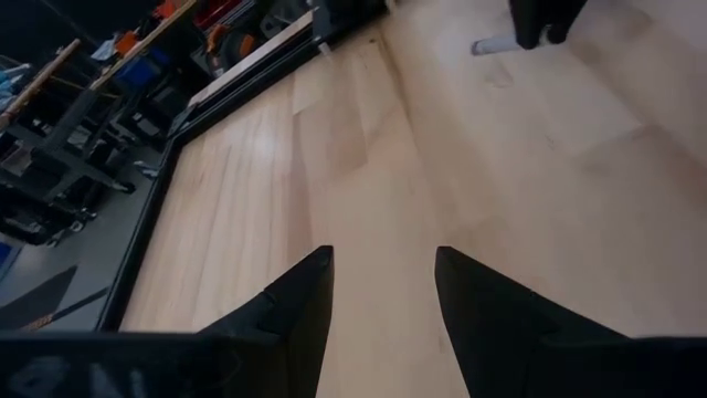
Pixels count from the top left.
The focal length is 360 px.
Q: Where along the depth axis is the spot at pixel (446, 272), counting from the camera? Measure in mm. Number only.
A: 96
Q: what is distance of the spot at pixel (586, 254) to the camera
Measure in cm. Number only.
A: 18.8
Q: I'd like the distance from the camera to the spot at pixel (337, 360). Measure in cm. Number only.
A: 23.3
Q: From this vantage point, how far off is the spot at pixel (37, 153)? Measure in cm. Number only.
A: 295.6
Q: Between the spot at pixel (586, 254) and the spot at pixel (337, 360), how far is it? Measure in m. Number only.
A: 0.161
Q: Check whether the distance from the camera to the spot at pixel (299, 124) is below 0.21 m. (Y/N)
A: N
